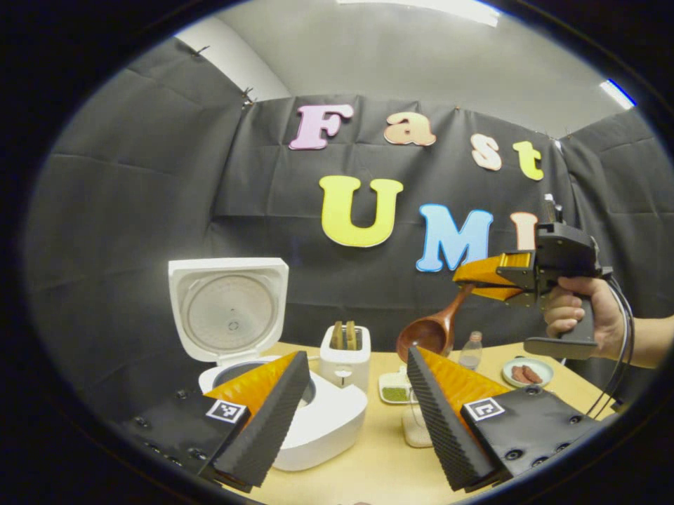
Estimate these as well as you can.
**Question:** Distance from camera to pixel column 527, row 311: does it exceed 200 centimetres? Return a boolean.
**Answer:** false

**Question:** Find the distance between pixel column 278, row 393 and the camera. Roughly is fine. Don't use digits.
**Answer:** nine centimetres

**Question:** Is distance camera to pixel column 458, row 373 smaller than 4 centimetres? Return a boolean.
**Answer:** false

